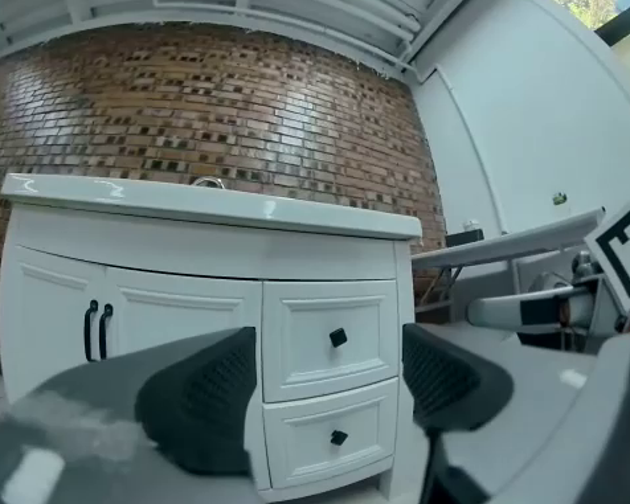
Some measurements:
Operator: Measure how far the surface at (503, 175) and the surface at (225, 114) are from each other.
Robot: 153.1 cm
Operator: Measure how far the surface at (395, 84) and the surface at (326, 331) are from each other.
Robot: 194.6 cm
Operator: Measure how far the surface at (143, 222) and the surface at (278, 195) are from each other.
Robot: 62.1 cm
Operator: Please tell me the depth of the surface at (278, 195) as seen from the camera.
Robot: 86.1 cm
Operator: Camera distance of the surface at (326, 331)?
Robot: 37.4 cm
Operator: The surface at (143, 222) nearer to the lens than the surface at (395, 84)? (yes/no)
Robot: yes
